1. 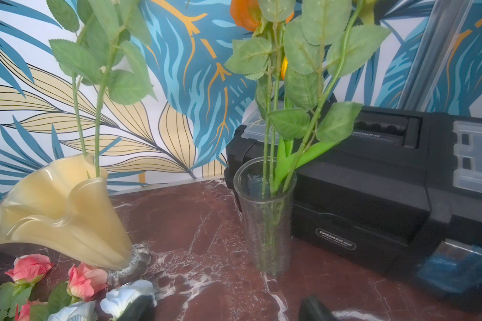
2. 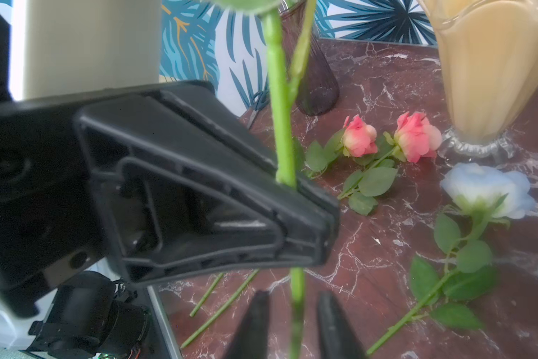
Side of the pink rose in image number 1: left.
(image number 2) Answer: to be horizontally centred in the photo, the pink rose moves left.
